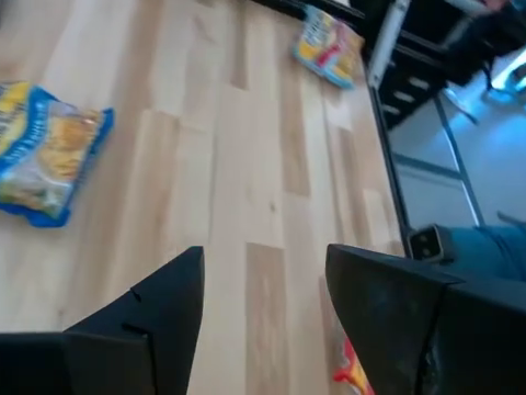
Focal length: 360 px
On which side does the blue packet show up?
left

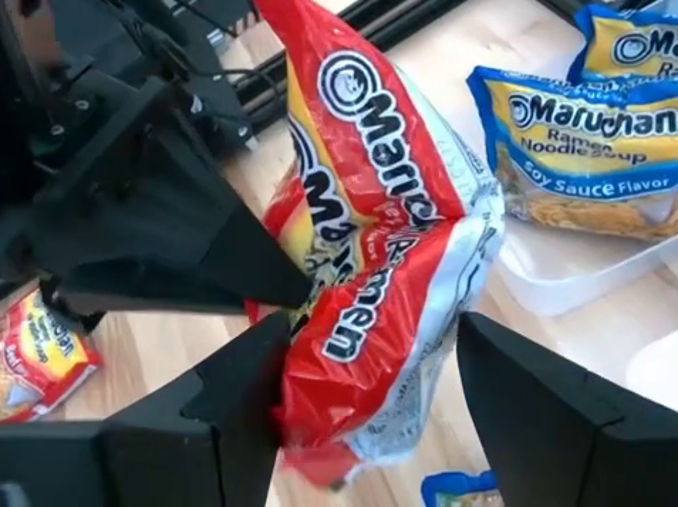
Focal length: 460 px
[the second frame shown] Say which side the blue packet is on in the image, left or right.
right

